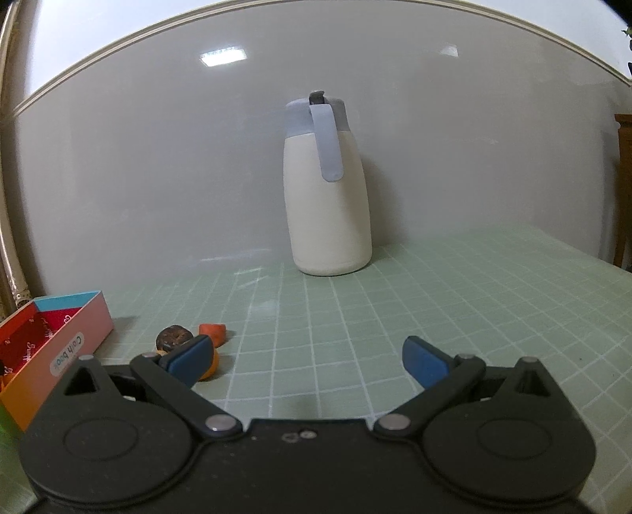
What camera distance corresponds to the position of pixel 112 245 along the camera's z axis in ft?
1.79

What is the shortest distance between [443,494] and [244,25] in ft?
2.14

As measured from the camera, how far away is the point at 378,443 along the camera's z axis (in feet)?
0.17

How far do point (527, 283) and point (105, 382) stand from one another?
1.405 feet

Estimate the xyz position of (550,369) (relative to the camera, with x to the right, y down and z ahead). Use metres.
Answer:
(0.201, 0.084, 0.172)

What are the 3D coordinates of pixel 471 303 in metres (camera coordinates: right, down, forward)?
(0.188, 0.040, 0.300)

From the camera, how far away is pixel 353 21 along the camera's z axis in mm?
416

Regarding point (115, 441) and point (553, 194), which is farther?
point (553, 194)

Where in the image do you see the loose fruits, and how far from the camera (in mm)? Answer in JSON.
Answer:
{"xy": [174, 336], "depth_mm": 273}

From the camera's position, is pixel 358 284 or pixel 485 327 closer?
pixel 485 327

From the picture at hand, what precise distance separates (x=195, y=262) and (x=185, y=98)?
1.085 feet

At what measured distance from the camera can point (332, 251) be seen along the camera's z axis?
419 mm

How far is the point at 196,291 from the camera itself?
0.45 m

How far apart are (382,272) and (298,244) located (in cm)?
13.3

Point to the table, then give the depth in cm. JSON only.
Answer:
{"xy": [434, 301], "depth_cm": 32.3}

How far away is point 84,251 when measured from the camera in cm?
54.6

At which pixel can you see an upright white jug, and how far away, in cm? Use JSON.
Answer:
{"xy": [327, 190], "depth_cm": 38.8}

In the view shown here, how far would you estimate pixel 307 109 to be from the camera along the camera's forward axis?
360mm

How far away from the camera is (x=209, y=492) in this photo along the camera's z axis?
0.04 meters
